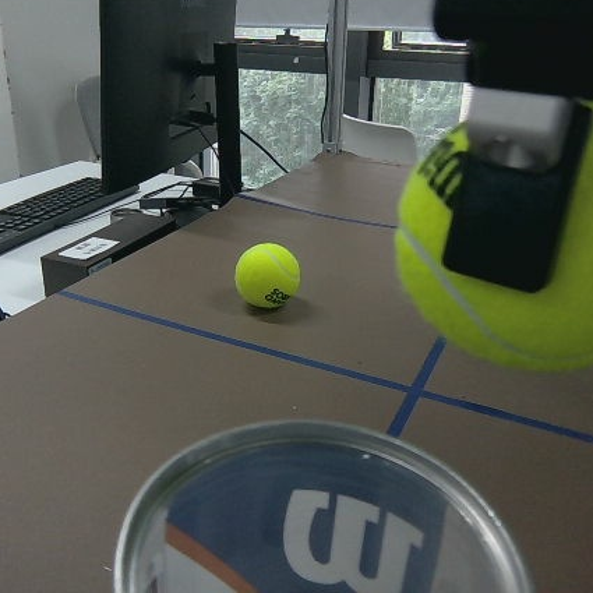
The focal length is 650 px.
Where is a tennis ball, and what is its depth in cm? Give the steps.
Location: (265, 275)
Edges: (235, 275), (299, 275)
Span in pixels = 299 - 235 = 64 px
Physical span ≈ 6.7 cm
Distance from the camera = focal length · physical span / span in pixels = 650 · 6.7 / 64 = 68.0 cm
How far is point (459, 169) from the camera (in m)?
0.145
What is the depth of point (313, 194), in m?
1.077
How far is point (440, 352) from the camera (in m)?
0.610
